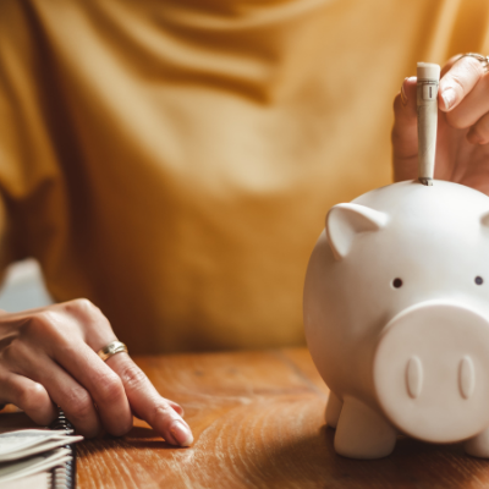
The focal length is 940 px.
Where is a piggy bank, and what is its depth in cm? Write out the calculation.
Location: (426, 318)
Edges: (418, 438), (435, 181)
Span in the image = sqrt((435 - 418)^2 + (438 - 181)^2) = 258 px
True span: about 12.9 cm
Distance from the camera = focal length * true span / span in the image = 940 * 12.9 / 258 = 47.0 cm
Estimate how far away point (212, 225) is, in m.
0.857
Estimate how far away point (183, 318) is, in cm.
87.6
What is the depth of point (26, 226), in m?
0.901
